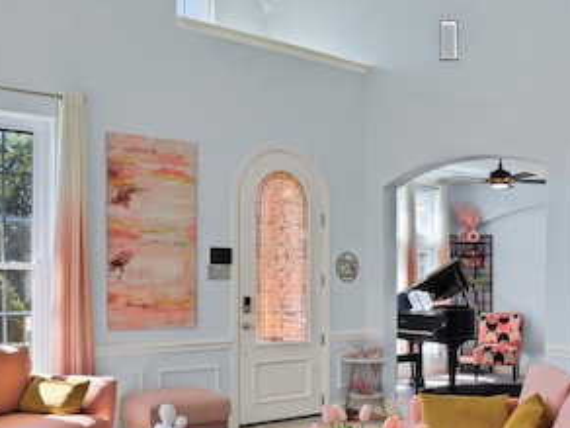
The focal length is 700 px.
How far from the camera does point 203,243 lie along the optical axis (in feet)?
19.4

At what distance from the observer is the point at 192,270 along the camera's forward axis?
5.82m

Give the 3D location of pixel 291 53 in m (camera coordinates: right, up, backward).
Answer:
(0.07, 1.44, -6.62)

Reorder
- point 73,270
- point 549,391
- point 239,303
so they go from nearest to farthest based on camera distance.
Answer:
1. point 549,391
2. point 73,270
3. point 239,303

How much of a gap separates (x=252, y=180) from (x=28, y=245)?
200 cm

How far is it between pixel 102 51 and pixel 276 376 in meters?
3.07

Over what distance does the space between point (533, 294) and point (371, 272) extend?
4.53 meters

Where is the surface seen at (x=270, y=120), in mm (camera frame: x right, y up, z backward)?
(-128, 823, -6449)

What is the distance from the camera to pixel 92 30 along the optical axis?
552cm

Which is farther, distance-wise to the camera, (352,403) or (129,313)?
(352,403)

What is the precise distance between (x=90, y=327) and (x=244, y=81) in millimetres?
2547

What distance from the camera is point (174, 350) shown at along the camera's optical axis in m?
5.66

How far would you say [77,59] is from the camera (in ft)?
17.8

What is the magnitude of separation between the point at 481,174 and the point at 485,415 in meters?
7.12

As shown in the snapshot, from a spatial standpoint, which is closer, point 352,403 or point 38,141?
point 38,141

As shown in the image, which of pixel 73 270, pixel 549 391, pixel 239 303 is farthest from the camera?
pixel 239 303

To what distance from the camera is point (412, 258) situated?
1038cm

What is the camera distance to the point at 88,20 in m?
5.51

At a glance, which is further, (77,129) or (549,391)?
(77,129)

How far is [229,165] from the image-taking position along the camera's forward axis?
20.2ft

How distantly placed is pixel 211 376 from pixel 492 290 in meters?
6.32

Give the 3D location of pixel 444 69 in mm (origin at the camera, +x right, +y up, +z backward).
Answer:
(1410, 1259, -6376)

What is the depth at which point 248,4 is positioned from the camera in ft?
26.6
